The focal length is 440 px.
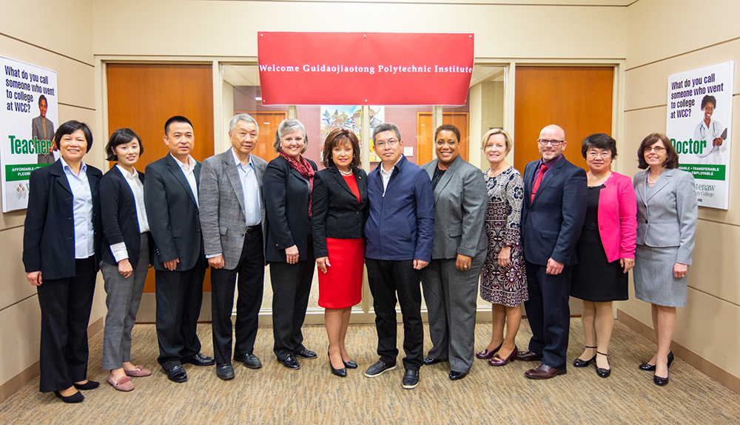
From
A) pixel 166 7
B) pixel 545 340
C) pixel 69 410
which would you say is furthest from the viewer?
pixel 166 7

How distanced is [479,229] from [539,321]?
3.29ft

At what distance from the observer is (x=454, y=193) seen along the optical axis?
2.96m

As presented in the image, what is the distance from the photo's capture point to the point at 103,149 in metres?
4.09

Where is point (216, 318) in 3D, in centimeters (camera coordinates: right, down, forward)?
(-110, 76, 317)

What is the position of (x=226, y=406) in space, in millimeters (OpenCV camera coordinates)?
(-904, 1221, 2783)

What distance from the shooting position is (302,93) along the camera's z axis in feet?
13.2

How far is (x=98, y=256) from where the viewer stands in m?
2.90

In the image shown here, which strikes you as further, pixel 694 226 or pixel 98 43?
pixel 98 43

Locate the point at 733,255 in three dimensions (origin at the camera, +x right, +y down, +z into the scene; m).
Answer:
(2.53, 0.30, 3.07)

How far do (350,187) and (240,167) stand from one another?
808 millimetres

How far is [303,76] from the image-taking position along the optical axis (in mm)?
4008

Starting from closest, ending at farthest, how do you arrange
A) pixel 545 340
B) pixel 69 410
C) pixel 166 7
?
pixel 69 410 < pixel 545 340 < pixel 166 7

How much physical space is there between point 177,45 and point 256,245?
2158mm

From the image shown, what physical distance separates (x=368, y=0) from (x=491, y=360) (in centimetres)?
328

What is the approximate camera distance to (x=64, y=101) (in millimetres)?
3529

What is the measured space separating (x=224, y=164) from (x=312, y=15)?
182cm

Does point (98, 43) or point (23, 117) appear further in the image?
point (98, 43)

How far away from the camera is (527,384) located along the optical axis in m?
3.06

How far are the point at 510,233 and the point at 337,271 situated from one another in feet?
4.08

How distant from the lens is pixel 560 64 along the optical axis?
4223mm

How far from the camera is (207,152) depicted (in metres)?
4.18

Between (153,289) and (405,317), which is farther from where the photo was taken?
(153,289)
